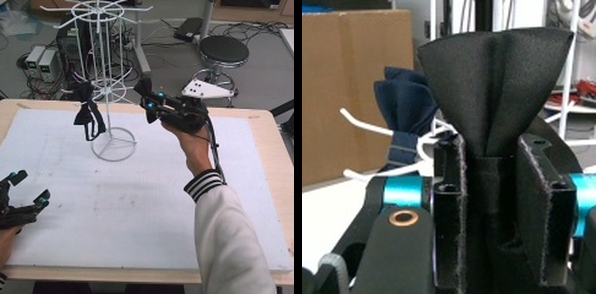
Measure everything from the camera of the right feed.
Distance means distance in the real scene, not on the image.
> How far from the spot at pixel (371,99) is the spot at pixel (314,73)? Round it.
Somewhere around 34 cm.
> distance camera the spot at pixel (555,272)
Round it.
Looks like 8 cm.
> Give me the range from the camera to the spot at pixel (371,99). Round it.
That's 202 cm.
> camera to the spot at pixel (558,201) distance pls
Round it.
I'd say 7 cm.
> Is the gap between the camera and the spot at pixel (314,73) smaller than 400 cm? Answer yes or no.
yes
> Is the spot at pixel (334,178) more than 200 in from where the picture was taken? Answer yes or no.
no
